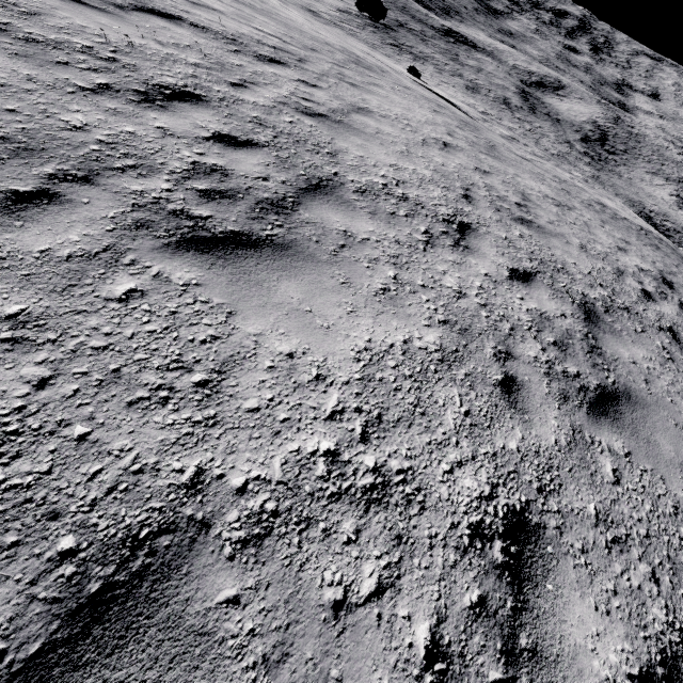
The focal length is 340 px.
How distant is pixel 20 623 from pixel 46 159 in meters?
3.21

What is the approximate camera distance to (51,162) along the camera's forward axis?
2.80m

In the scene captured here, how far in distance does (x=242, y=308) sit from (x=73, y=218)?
4.63 feet

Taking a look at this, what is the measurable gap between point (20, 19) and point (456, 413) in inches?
263

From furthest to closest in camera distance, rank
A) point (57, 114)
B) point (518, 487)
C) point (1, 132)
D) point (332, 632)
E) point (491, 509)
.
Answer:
1. point (57, 114)
2. point (1, 132)
3. point (518, 487)
4. point (491, 509)
5. point (332, 632)

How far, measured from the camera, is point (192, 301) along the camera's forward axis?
8.08 ft

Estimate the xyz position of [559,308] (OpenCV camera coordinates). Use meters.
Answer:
(2.92, -0.44, 4.57)

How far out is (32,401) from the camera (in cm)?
173

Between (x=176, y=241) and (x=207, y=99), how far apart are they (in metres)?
3.00

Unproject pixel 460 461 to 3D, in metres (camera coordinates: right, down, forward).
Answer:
(0.84, 0.85, 2.41)

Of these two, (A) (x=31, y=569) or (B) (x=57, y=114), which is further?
(B) (x=57, y=114)

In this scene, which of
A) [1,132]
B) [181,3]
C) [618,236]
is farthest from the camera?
[618,236]

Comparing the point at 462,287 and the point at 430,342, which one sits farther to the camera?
the point at 462,287

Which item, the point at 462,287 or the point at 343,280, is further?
the point at 462,287

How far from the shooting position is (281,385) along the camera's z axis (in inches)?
90.0

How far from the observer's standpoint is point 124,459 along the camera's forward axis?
1711 mm

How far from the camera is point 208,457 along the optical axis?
1854mm

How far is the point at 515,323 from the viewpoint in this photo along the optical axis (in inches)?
152

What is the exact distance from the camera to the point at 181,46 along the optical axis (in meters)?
5.62

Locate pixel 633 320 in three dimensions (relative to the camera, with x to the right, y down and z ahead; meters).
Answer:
(4.59, -0.33, 5.37)

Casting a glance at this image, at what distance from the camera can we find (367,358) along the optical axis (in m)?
2.72

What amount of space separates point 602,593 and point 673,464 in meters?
2.05

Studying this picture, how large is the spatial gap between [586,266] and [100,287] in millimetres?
7244
